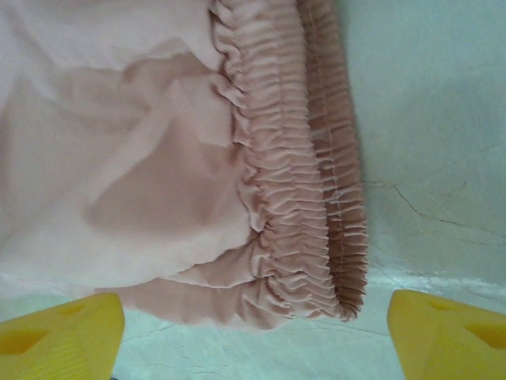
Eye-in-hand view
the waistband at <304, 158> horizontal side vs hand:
right
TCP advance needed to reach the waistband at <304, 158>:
3.9 cm
